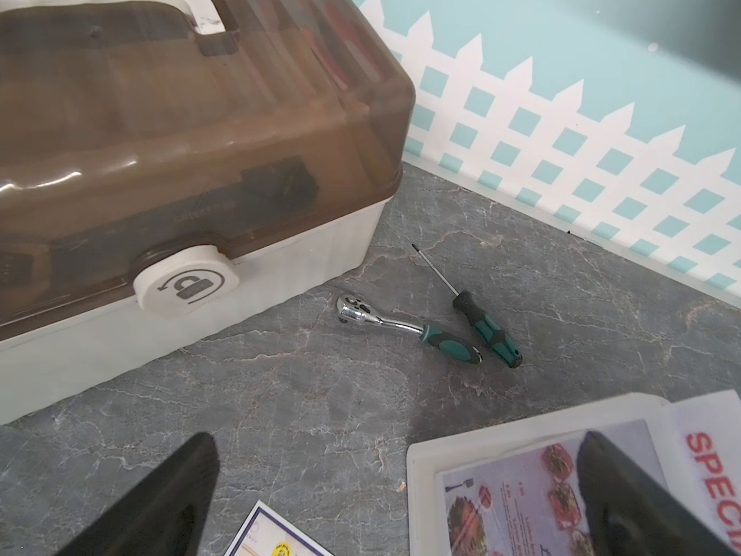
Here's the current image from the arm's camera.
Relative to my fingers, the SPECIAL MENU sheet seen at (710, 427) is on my right.
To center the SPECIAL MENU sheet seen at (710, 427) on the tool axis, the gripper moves 0.13 meters to the right and 0.04 meters down.
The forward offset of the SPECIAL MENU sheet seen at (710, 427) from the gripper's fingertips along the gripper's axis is 0.04 meters.
